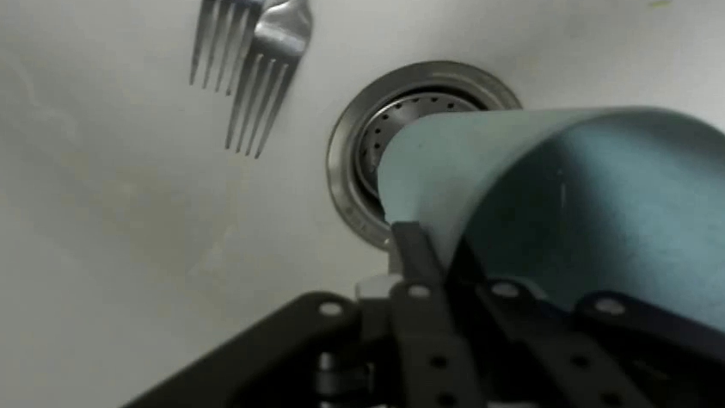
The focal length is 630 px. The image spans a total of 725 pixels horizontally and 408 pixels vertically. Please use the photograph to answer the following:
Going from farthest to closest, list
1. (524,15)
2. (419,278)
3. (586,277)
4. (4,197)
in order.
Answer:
(524,15)
(4,197)
(586,277)
(419,278)

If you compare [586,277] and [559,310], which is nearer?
[559,310]

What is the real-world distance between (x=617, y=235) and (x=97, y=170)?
0.807 ft

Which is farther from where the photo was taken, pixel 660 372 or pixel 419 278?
pixel 419 278

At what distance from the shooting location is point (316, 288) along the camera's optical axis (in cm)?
37.6

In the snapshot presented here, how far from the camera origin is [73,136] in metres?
0.308

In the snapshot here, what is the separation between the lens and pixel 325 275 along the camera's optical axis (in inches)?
14.70

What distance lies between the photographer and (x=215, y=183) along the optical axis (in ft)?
1.109

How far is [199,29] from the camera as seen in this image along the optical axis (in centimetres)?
30.7

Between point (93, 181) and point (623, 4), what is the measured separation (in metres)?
0.283

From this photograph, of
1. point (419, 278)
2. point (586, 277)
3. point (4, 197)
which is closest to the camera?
point (419, 278)

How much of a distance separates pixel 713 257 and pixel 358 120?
203mm

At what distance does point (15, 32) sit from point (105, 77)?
4.5 cm

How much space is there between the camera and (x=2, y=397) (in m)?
0.302

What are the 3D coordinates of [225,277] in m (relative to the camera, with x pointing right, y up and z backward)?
(-0.079, -0.042, -0.358)

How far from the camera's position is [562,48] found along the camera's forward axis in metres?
0.335

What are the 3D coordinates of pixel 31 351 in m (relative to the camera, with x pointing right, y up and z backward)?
(-0.166, -0.074, -0.307)

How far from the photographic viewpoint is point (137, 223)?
0.331m

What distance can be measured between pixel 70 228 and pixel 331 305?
0.240m

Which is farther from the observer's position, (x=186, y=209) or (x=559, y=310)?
(x=186, y=209)

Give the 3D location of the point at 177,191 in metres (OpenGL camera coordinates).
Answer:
(-0.100, 0.007, -0.334)

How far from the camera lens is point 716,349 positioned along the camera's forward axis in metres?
0.113

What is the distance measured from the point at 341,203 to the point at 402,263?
0.209m
